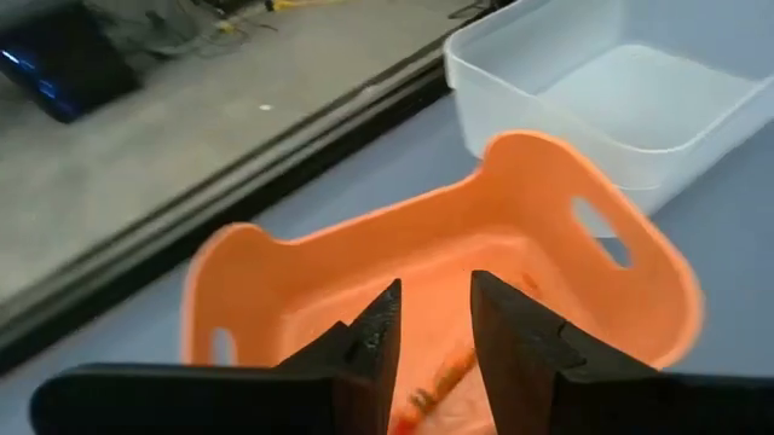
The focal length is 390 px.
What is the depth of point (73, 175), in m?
1.766
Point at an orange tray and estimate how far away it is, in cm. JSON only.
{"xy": [272, 289], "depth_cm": 17.9}
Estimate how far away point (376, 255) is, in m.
0.194
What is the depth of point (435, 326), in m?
0.178
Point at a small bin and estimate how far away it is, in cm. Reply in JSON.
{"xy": [633, 76], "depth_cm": 26.3}
